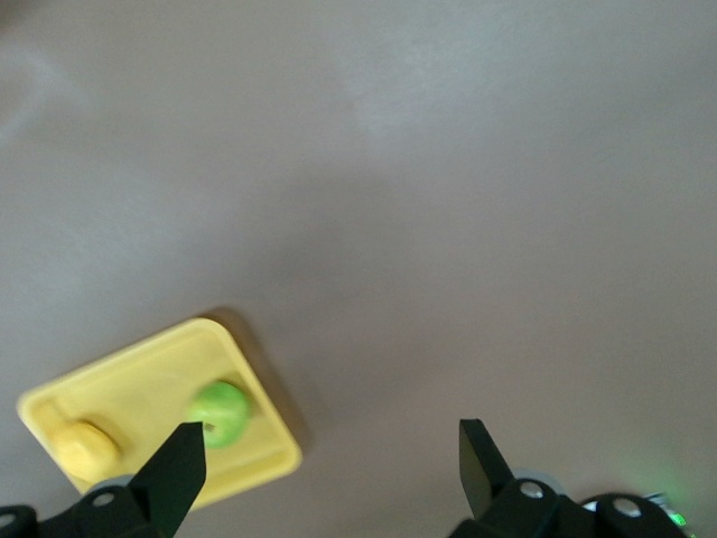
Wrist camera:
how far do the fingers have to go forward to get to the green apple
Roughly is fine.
Around 37 cm to go.
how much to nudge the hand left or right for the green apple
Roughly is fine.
My estimate is 17 cm to the left.
